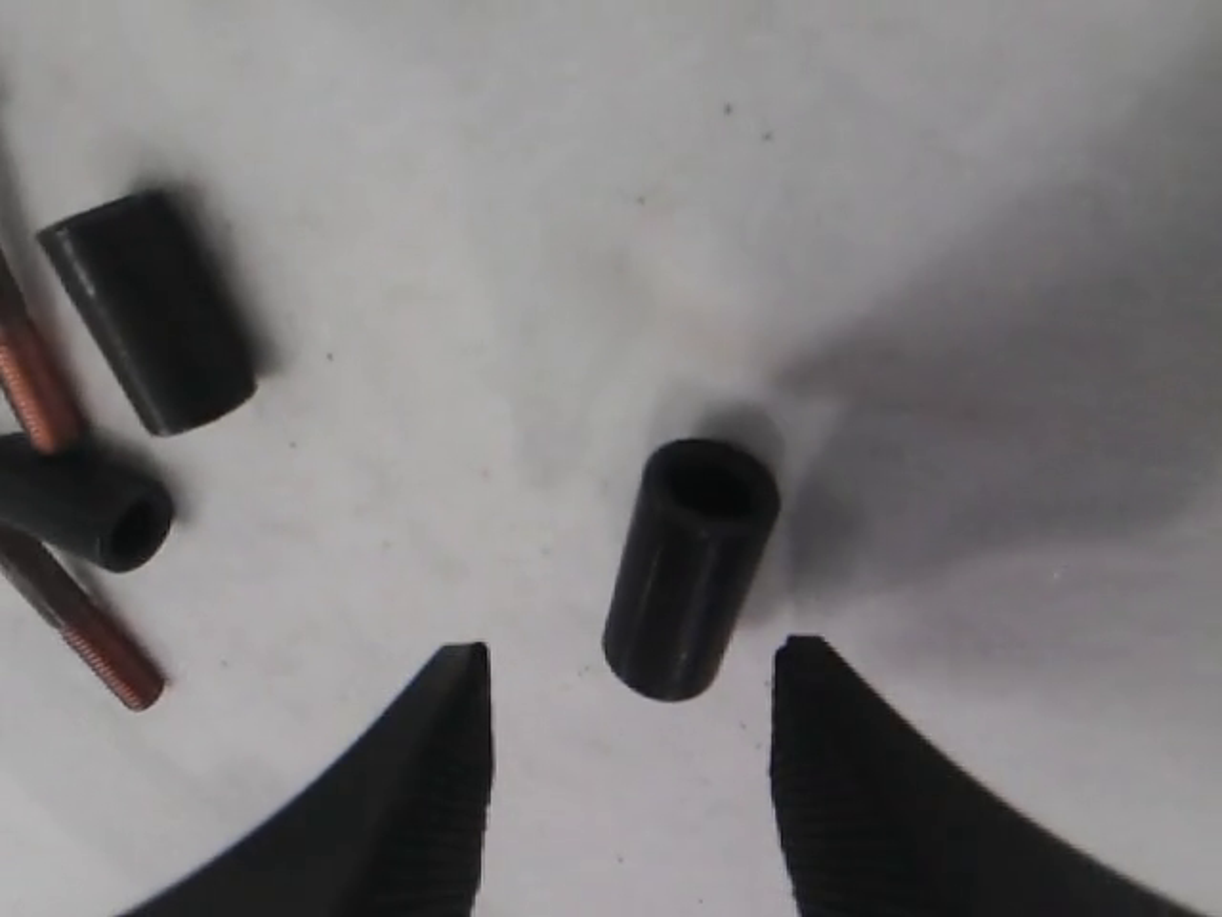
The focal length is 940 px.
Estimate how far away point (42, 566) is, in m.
0.209
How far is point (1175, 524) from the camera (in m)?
0.107
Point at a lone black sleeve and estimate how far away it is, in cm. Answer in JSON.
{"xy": [692, 570], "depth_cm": 11.9}
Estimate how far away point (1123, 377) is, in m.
0.101
